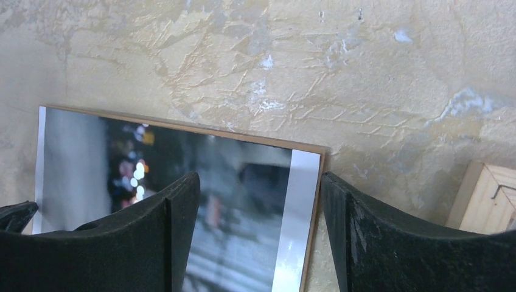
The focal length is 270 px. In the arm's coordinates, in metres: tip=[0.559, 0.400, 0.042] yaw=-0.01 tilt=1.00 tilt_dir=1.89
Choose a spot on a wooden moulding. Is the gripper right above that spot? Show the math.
Wooden moulding: at (482, 213)
Going straight down, the gripper lands at: (273, 175)
Gap right in the image ≈ 0.100 m
Gap up in the image ≈ -0.011 m
Image right, in the arm's axes = (cos(yaw), sin(yaw)) = (cos(-0.01), sin(-0.01)) = (1.000, -0.010)
Image up, in the arm's axes = (-sin(yaw), cos(yaw)) = (0.010, 1.000)
Move = gap right * image right + gap up * image up = 0.100 * (1.000, -0.010) + (-0.011) * (0.010, 1.000) = (0.100, -0.012) m
Target = tip + move = (0.559, 0.400) + (0.100, -0.012) = (0.659, 0.388) m
Distance to move = sqrt(0.100^2 + (-0.012)^2) = 0.101 m
Lined up (within 0.02 m)? 0.101 >= 0.02, so no
